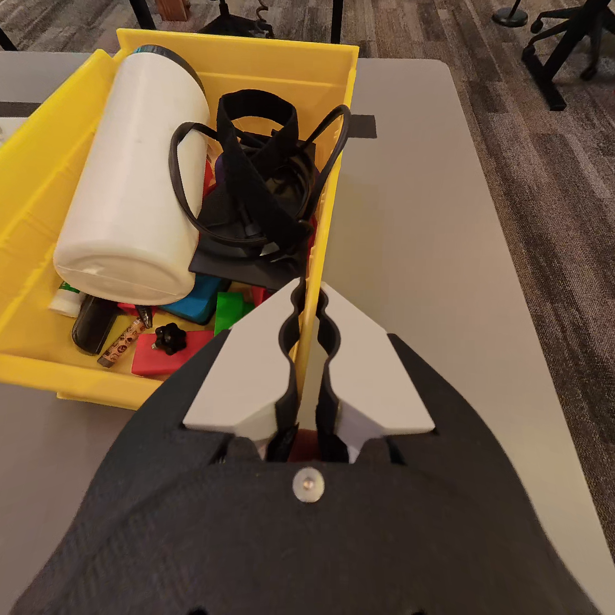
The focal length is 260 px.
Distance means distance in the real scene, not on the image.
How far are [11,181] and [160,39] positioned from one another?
168mm

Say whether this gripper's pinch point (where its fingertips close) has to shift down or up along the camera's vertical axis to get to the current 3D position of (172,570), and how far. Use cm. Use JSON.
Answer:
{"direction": "down", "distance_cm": 5.5}

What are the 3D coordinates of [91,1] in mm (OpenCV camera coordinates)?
(-1734, -2458, 2070)

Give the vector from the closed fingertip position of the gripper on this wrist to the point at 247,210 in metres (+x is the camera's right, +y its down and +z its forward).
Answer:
(-0.044, -0.055, 0.032)

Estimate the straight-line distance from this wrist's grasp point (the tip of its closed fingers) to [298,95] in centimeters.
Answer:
20.2

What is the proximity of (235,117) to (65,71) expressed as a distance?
0.386m

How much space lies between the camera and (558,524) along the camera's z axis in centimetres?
16.5

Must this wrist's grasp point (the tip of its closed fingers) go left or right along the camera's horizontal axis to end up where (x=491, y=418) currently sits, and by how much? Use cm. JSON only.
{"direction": "right", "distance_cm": 13.5}

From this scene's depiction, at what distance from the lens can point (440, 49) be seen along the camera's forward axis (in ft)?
5.795

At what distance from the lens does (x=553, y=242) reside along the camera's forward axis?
43.09 inches

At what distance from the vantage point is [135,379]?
159 mm

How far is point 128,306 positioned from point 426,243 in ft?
0.894

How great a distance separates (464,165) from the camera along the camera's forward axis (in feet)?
0.988

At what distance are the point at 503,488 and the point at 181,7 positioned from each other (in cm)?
299.2

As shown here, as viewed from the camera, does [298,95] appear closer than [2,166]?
No

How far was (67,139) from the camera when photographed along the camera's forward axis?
196mm

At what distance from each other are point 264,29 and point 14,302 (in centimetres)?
234.7

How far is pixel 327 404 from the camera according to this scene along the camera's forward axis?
0.074 meters

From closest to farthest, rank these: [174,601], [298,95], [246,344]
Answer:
1. [174,601]
2. [246,344]
3. [298,95]

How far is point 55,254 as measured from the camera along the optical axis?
14.1cm

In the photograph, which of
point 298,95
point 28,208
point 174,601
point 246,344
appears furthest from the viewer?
point 298,95

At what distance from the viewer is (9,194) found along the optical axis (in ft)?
0.549

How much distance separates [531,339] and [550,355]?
95.9 cm

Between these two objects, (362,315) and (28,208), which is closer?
(362,315)

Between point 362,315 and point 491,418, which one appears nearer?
point 362,315

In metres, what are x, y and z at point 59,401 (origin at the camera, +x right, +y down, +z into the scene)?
(-0.190, 0.072, 0.198)

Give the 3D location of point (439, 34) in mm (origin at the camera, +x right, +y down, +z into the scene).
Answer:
(947, -1954, 1849)
